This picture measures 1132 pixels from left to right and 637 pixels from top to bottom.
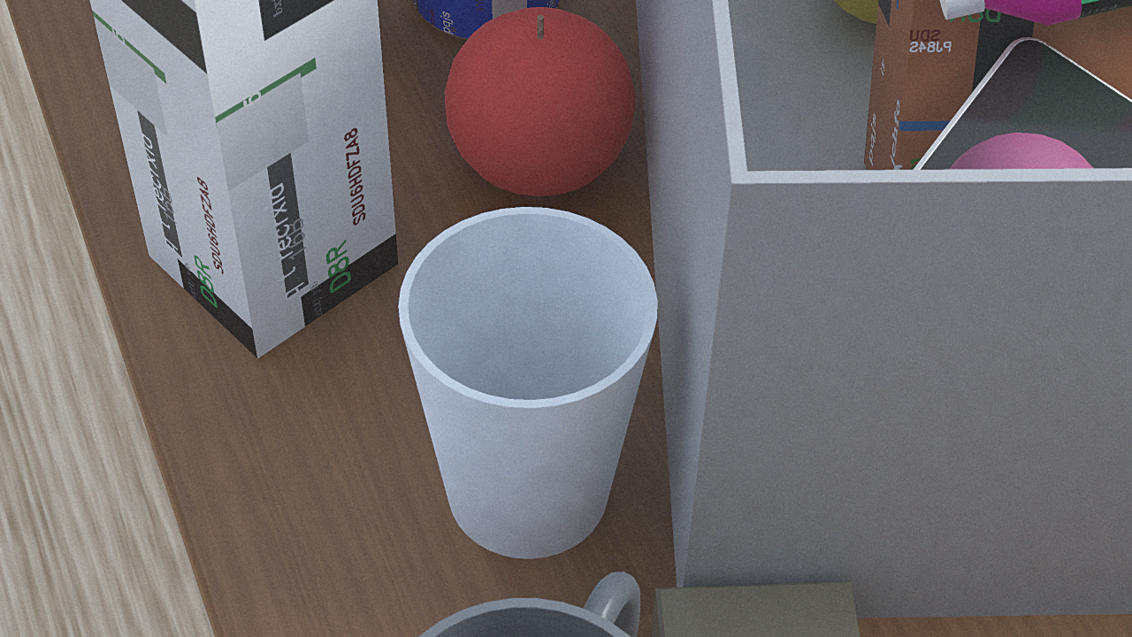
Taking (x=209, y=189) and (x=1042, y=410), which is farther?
(x=209, y=189)

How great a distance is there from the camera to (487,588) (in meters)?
0.674

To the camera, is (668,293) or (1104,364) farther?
(668,293)

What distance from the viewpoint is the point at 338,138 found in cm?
68.7

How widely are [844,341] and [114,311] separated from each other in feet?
1.057

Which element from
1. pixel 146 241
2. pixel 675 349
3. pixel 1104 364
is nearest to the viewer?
pixel 1104 364

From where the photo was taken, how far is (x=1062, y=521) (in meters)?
0.624

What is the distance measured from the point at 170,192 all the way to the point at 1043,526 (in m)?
0.327

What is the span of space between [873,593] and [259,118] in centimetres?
26.0

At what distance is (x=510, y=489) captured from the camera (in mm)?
638

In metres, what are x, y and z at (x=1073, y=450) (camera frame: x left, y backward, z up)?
(-0.154, -0.593, -0.040)

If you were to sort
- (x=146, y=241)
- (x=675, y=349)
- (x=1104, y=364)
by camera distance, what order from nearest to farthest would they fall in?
(x=1104, y=364) → (x=675, y=349) → (x=146, y=241)

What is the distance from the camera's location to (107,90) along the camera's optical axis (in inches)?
32.38

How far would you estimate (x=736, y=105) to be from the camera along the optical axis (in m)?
0.513

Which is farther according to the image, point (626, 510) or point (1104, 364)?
point (626, 510)

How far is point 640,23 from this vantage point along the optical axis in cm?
83.3

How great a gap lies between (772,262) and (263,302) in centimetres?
25.6

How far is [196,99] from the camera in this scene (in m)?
0.637

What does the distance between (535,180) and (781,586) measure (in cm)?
19.9

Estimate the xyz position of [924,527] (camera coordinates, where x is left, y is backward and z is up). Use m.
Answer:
(-0.115, -0.625, -0.067)

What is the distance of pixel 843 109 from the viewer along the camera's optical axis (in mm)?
818

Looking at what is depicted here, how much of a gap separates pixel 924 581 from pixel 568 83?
23.1 cm

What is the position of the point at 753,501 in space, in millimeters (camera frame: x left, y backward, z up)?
(-59, -610, -57)
